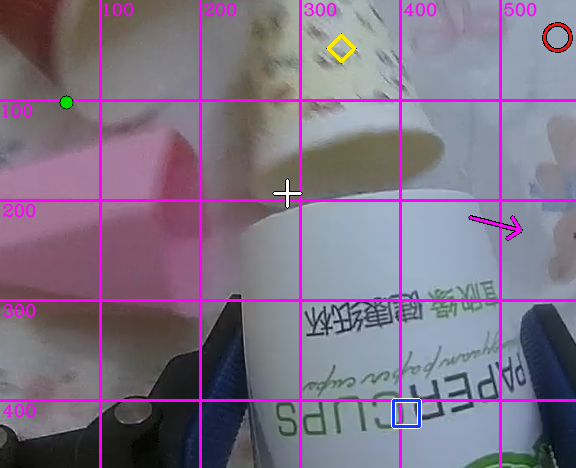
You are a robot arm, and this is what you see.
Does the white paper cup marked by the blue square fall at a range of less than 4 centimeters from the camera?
no
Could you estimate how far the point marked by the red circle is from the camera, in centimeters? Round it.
approx. 22 centimeters
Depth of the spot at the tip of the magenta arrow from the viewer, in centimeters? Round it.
approx. 20 centimeters
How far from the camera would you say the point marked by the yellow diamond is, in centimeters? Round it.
approx. 16 centimeters
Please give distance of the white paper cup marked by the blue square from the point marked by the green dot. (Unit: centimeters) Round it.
approx. 20 centimeters
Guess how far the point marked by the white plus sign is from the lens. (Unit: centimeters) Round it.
approx. 19 centimeters
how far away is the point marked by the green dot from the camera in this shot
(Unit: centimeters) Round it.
approx. 21 centimeters
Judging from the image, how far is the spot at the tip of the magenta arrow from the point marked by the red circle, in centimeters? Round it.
approx. 10 centimeters
